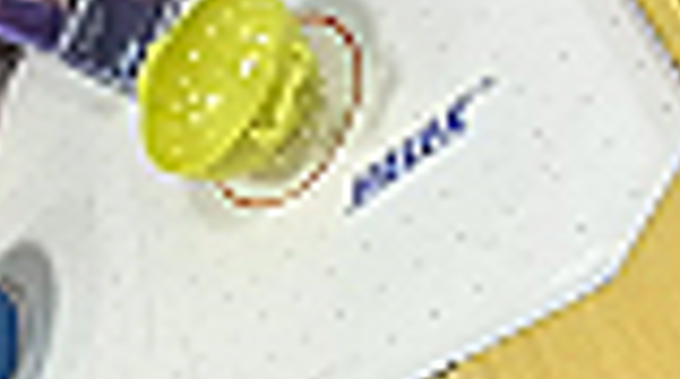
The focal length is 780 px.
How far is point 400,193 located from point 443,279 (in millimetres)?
56

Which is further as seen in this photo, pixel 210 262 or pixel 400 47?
pixel 210 262

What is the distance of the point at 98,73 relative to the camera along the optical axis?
56.5 cm

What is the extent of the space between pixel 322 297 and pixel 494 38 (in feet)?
0.498

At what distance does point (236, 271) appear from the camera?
448 millimetres

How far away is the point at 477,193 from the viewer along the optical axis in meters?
0.342

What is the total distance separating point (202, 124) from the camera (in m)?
0.480

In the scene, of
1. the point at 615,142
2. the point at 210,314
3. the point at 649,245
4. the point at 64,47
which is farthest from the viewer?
the point at 64,47

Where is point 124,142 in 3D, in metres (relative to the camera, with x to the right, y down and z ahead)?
(-0.154, -0.034, 0.583)

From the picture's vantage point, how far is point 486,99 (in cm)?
35.7

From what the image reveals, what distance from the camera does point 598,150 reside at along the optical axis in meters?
0.305

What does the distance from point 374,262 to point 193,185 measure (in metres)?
0.177

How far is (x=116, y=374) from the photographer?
50.1 centimetres

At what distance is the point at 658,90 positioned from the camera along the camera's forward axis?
0.294 metres

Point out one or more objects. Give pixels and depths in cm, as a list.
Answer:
- yellow-green bowl (228, 73): 47.8 cm

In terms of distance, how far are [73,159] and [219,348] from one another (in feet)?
0.875

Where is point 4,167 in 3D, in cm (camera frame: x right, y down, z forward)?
(-29.4, -1.8, 71.5)

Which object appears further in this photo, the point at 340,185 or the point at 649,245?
the point at 340,185
